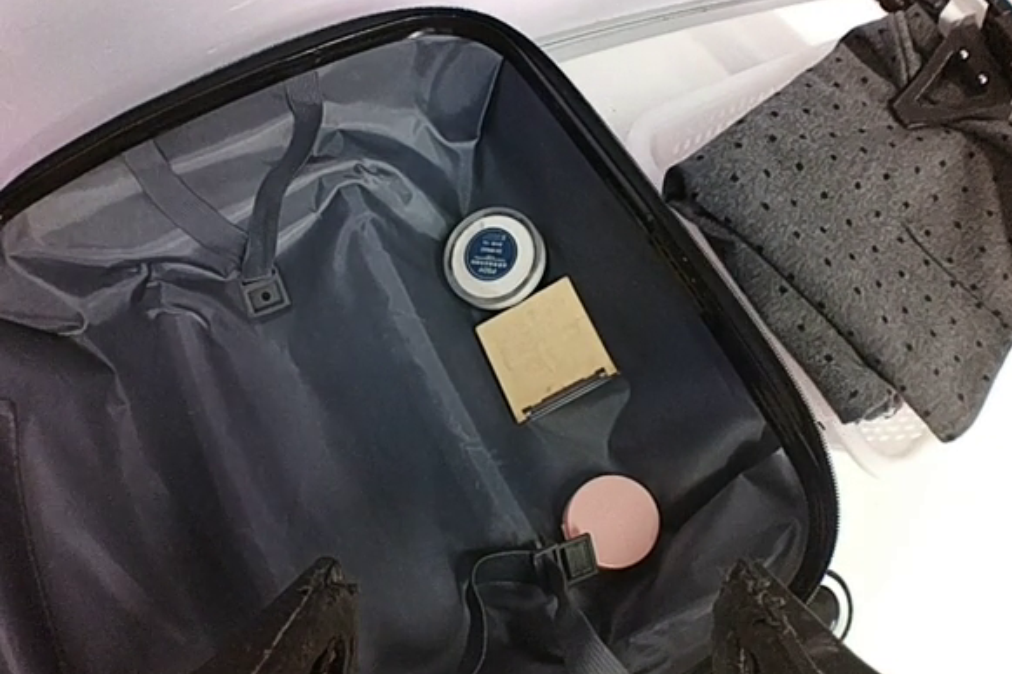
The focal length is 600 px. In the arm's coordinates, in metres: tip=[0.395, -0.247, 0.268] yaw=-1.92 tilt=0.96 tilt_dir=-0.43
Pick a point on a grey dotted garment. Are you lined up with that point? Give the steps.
Grey dotted garment: pixel (906, 244)
Spot straight below the gripper: (491, 592)
Offset right in the picture ≈ 0.217 m
Offset up in the picture ≈ 0.161 m
Picture right, in the arm's axes = (cos(yaw), sin(yaw)) = (cos(-1.92), sin(-1.92)) = (-0.342, -0.940)
Picture up, in the arm's axes = (-sin(yaw), cos(yaw)) = (0.940, -0.342)
Move = offset right × picture right + offset up × picture up = 0.217 × (-0.342, -0.940) + 0.161 × (0.940, -0.342) = (0.077, -0.259) m
Target = tip + move = (0.395, -0.247) + (0.077, -0.259) = (0.472, -0.506) m
Length of the move = √(0.077² + (-0.259)²) = 0.270 m
Lined up (within 0.02 m)? 0.270 ≥ 0.02, so no
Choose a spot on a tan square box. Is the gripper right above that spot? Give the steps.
Tan square box: pixel (551, 349)
Spot straight below the gripper: (491, 592)
Offset right in the picture ≈ 0.032 m
Offset up in the picture ≈ 0.143 m
Picture right, in the arm's axes = (cos(yaw), sin(yaw)) = (cos(-1.92), sin(-1.92)) = (-0.342, -0.940)
Picture up, in the arm's axes = (-sin(yaw), cos(yaw)) = (0.940, -0.342)
Move = offset right × picture right + offset up × picture up = 0.032 × (-0.342, -0.940) + 0.143 × (0.940, -0.342) = (0.123, -0.079) m
Target = tip + move = (0.395, -0.247) + (0.123, -0.079) = (0.518, -0.326) m
Length of the move = √(0.123² + (-0.079)²) = 0.146 m
Lined up (within 0.02 m)? 0.146 ≥ 0.02, so no
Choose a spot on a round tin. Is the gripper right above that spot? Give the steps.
Round tin: pixel (495, 256)
Spot straight below the gripper: (491, 592)
Offset right in the picture ≈ -0.004 m
Offset up in the picture ≈ 0.198 m
Picture right, in the arm's axes = (cos(yaw), sin(yaw)) = (cos(-1.92), sin(-1.92)) = (-0.342, -0.940)
Picture up, in the arm's axes = (-sin(yaw), cos(yaw)) = (0.940, -0.342)
Move = offset right × picture right + offset up × picture up = -0.004 × (-0.342, -0.940) + 0.198 × (0.940, -0.342) = (0.187, -0.064) m
Target = tip + move = (0.395, -0.247) + (0.187, -0.064) = (0.582, -0.311) m
Length of the move = √(0.187² + (-0.064)²) = 0.198 m
Lined up (within 0.02 m)? 0.198 ≥ 0.02, so no
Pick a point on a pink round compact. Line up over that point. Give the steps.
Pink round compact: pixel (610, 519)
Spot straight below the gripper: (491, 592)
Offset right in the picture ≈ 0.066 m
Offset up in the picture ≈ 0.041 m
Picture right, in the arm's axes = (cos(yaw), sin(yaw)) = (cos(-1.92), sin(-1.92)) = (-0.342, -0.940)
Picture up, in the arm's axes = (-sin(yaw), cos(yaw)) = (0.940, -0.342)
Move = offset right × picture right + offset up × picture up = 0.066 × (-0.342, -0.940) + 0.041 × (0.940, -0.342) = (0.016, -0.076) m
Target = tip + move = (0.395, -0.247) + (0.016, -0.076) = (0.411, -0.323) m
Length of the move = √(0.016² + (-0.076)²) = 0.078 m
Lined up before the move (within 0.02 m)? 0.078 ≥ 0.02, so no
